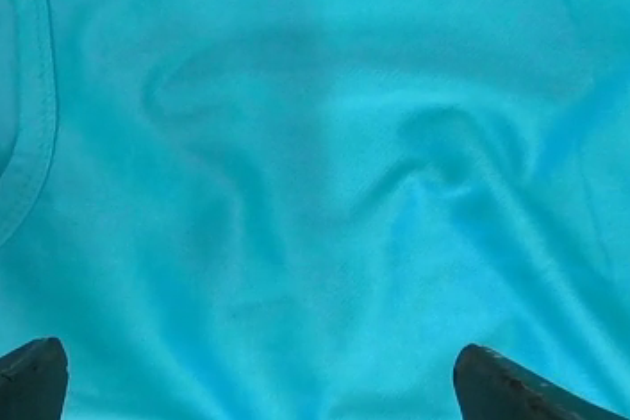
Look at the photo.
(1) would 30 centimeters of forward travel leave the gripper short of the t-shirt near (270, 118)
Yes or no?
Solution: no
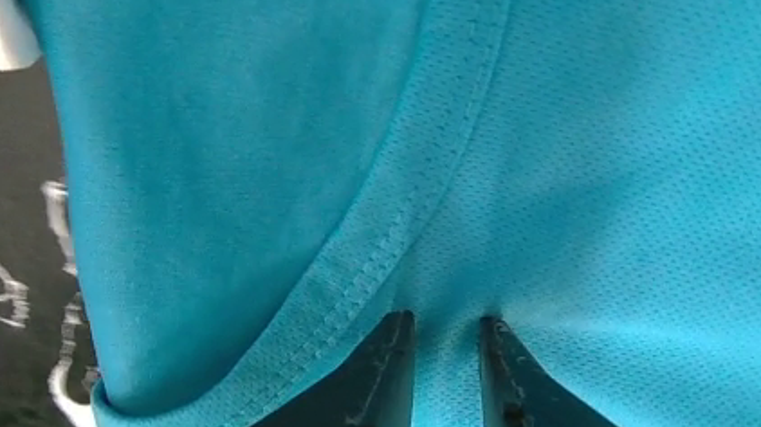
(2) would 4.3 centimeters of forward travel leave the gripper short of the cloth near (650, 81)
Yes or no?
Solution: no
